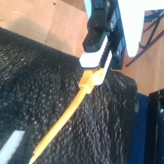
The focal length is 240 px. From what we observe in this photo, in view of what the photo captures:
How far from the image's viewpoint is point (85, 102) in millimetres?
548

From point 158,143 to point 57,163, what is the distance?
30.6cm

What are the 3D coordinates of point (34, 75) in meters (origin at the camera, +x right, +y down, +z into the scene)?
(-0.100, -0.013, 0.509)

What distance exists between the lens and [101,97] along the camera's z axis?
56.9 cm

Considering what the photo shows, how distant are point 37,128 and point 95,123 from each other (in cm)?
13.3

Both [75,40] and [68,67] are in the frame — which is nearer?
[68,67]

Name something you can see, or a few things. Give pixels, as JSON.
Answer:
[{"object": "cable", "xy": [66, 119]}]

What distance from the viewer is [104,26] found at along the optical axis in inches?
7.44

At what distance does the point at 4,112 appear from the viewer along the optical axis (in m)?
0.465

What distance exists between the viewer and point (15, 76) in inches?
19.34

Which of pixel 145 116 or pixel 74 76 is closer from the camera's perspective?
pixel 74 76

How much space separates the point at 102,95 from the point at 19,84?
195 millimetres

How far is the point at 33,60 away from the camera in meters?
0.518

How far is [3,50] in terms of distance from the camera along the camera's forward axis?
0.495 meters

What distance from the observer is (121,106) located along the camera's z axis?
0.590 m

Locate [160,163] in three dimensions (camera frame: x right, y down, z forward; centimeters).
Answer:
(20.7, 21.3, 61.5)

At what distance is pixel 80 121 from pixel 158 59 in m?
1.337

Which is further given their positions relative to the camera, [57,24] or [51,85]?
[57,24]
